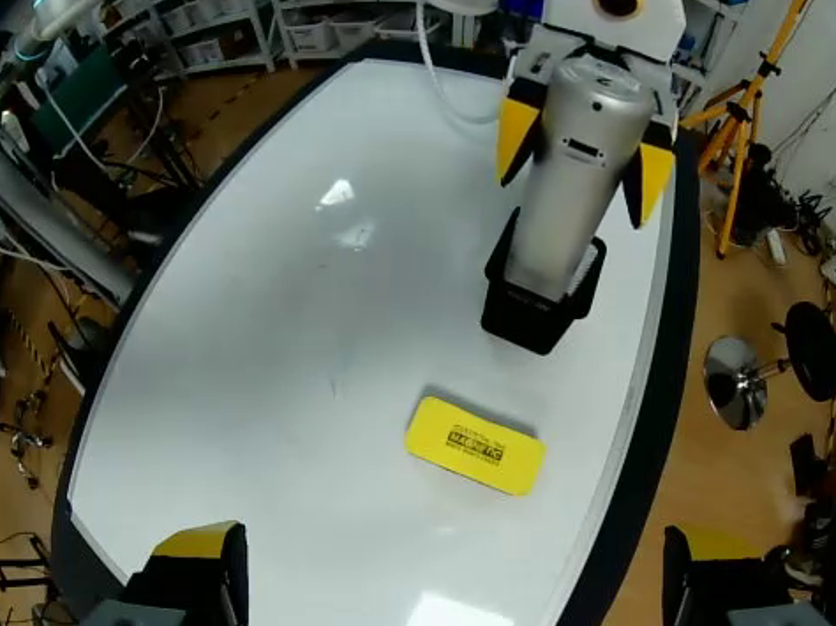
the yellow eraser seen at (x=500, y=457) actual length: 10.8 cm
the yellow eraser seen at (x=500, y=457) depth estimate: 28.8 cm
width across the yellow eraser seen at (x=500, y=457): 4.8 cm
